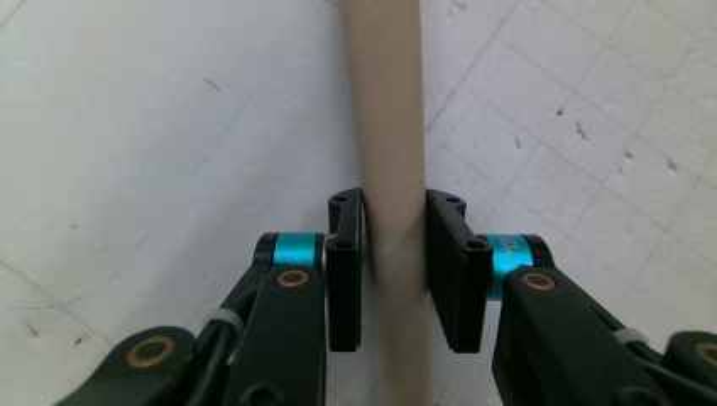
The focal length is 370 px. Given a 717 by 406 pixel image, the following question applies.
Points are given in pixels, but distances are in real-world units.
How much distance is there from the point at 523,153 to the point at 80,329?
0.468 feet

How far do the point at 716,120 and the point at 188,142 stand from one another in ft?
0.545

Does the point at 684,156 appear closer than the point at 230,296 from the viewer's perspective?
No

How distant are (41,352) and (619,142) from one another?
7.29 inches

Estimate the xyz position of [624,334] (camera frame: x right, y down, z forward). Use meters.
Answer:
(0.045, 0.022, 0.060)

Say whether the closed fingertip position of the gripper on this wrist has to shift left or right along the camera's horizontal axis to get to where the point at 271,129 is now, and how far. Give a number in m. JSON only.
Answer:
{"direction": "left", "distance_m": 0.037}

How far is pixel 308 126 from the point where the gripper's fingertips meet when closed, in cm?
3.9

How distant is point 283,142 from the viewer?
0.368ft

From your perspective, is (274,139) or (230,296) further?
(274,139)

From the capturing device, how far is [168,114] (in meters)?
0.112

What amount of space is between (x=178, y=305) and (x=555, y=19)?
0.148 meters

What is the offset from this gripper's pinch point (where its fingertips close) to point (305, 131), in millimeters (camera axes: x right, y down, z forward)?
(-27, -28, 0)

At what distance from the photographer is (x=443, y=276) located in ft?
0.263

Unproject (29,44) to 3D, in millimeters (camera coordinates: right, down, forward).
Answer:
(-102, -49, 113)

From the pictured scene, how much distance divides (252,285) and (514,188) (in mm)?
83

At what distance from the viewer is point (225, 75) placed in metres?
0.114

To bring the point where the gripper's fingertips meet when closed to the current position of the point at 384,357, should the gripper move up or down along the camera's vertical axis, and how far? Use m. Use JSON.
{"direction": "down", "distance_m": 0.032}

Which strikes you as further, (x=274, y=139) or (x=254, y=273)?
(x=274, y=139)

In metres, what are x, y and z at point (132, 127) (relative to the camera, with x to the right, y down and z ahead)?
(-0.069, -0.023, 0.111)

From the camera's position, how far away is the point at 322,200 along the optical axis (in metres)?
0.111

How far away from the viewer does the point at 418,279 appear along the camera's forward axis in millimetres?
89

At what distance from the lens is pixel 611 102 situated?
0.116 metres

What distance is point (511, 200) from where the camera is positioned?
112mm

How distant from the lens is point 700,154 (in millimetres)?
115

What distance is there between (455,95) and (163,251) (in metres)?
0.101
